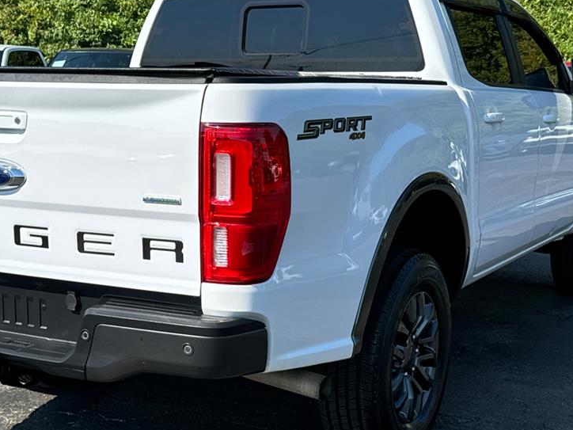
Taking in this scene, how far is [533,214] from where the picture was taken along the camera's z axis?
5785 millimetres

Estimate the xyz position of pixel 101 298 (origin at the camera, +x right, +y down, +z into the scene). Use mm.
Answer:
(-635, 288, 3500)

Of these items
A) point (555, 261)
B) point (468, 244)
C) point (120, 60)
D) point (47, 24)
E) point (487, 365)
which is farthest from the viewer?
point (47, 24)

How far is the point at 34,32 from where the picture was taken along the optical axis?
3321 centimetres

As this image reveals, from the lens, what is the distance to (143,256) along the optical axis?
339cm

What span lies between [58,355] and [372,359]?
1175 millimetres

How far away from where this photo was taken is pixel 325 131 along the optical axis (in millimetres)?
3481

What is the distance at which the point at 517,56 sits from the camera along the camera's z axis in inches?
228

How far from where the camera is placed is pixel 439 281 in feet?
14.4

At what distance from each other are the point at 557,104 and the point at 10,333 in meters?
3.72

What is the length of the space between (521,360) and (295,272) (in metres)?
2.67

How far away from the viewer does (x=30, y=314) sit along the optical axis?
366 centimetres

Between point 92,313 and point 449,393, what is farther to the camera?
point 449,393

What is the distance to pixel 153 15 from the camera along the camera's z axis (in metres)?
5.89

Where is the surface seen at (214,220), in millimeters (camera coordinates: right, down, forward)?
(-228, 18, 3254)

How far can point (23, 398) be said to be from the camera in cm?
492

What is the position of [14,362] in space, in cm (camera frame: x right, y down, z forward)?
(-96, 52, 361)

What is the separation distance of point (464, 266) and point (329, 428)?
1.17 meters

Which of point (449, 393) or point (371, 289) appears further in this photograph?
point (449, 393)

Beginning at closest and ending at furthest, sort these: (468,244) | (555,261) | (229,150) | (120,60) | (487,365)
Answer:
(229,150), (468,244), (487,365), (555,261), (120,60)

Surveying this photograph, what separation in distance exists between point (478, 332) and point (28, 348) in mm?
3434

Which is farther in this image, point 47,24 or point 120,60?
point 47,24

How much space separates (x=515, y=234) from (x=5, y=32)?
101ft
